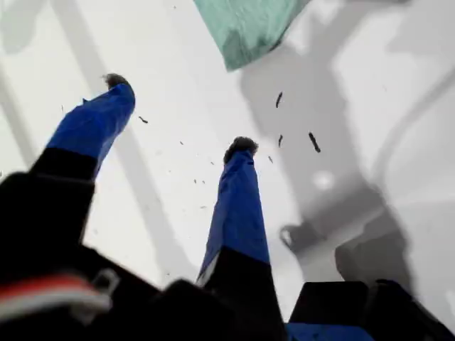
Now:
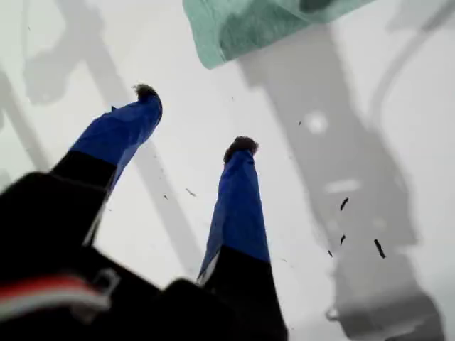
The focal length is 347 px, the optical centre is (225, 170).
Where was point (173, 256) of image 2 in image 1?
[128, 185]
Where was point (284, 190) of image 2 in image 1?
[227, 78]
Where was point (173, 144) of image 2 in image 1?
[123, 48]
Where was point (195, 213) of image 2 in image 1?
[147, 127]
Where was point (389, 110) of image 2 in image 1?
out of view
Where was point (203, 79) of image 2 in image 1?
out of view
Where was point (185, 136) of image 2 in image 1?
[133, 36]
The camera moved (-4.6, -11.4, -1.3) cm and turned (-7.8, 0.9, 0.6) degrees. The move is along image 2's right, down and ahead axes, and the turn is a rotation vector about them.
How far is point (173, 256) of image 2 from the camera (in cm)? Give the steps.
Match in image 1: (128, 185)
Lens distortion: small
Corrected for the turn = (128, 185) rotated by (7.8, -0.9, -0.6) degrees = (122, 139)
Disparity in y = 139 - 256 = -117 px
Pixels from centre = 139 - 170 = -31 px
Depth = (focal length · move down - pixels from centre · move ahead) / disparity = (347 · (-11.4) - (-31) · (-1.3)) / (-117) = (-3955.8 - 40.3) / (-117) = -3996.1 / (-117) = 34.2 cm
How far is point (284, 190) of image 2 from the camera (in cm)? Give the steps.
Match in image 1: (227, 78)
Lens distortion: small
Corrected for the turn = (227, 78) rotated by (7.8, -0.9, -0.6) degrees = (220, 25)
Disparity in y = 25 - 190 = -165 px
Pixels from centre = 25 - 170 = -145 px
Depth = (focal length · move down - pixels from centre · move ahead) / disparity = (347 · (-11.4) - (-145) · (-1.3)) / (-165) = (-3955.8 - 188.5) / (-165) = -4144.3 / (-165) = 25.1 cm
